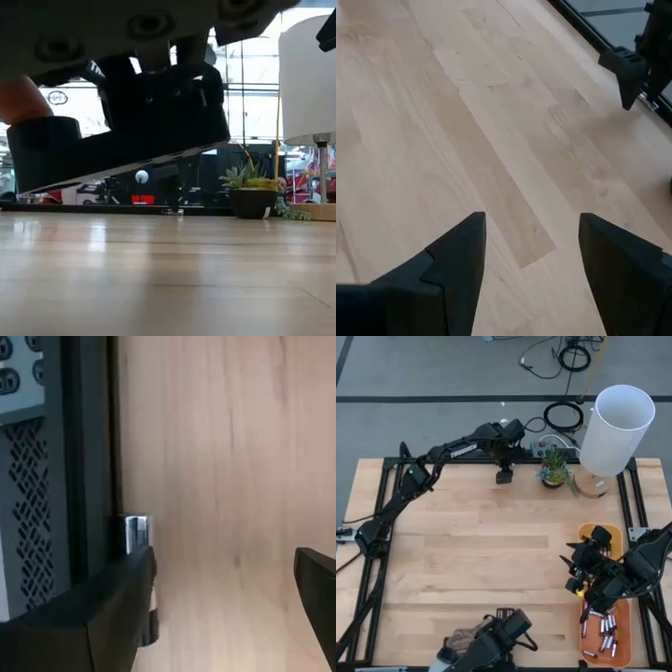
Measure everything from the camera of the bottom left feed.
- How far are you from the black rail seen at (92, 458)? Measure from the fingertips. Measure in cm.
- 5.9 cm
